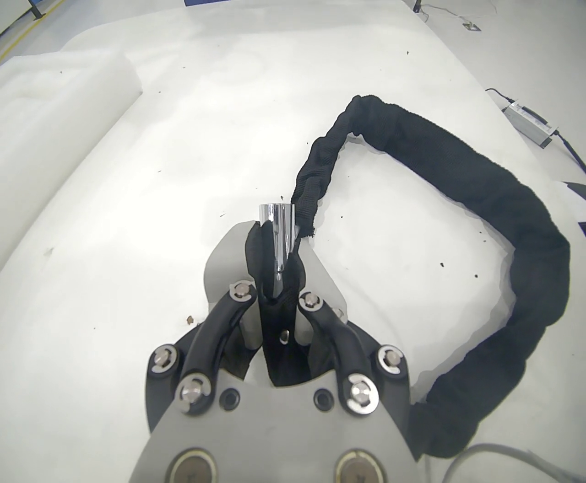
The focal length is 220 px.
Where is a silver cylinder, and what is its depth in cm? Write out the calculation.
Location: (279, 215)
Endpoints: (276, 203), (281, 291)
Apparent size = √((281 - 276)² + (291 - 203)²) = 88 px
Physical size ≈ 4.7 cm
Distance from the camera = focal length · physical size / apparent size = 220 · 4.7 / 88 = 11.8 cm
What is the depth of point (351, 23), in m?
0.290
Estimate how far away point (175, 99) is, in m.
0.234
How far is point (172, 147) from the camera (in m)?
0.201
